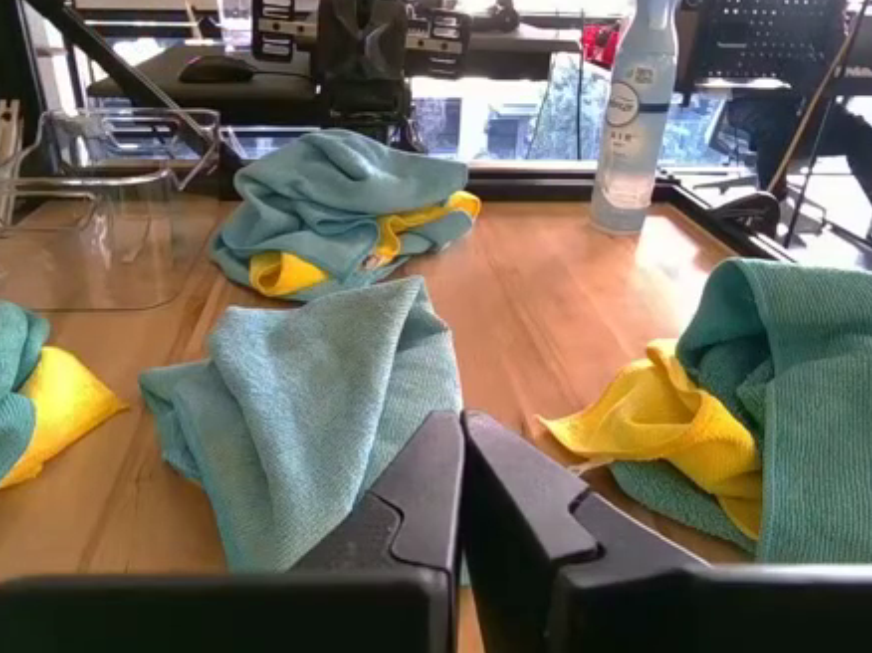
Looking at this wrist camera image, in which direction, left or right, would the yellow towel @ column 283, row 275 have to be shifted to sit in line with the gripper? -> right
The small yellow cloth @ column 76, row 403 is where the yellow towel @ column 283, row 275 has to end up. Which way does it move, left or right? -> left
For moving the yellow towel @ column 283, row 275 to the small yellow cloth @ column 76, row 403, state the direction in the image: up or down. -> down
